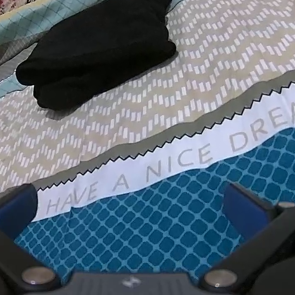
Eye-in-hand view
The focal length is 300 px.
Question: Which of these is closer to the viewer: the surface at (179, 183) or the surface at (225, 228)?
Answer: surface at (225, 228)

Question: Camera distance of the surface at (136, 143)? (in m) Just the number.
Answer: 0.297

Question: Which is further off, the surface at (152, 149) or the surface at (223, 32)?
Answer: surface at (223, 32)

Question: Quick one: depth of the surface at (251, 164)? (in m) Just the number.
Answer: 0.216

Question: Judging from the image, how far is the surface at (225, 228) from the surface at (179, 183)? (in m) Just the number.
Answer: 0.056

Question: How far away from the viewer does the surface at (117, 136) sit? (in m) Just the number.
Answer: 0.315

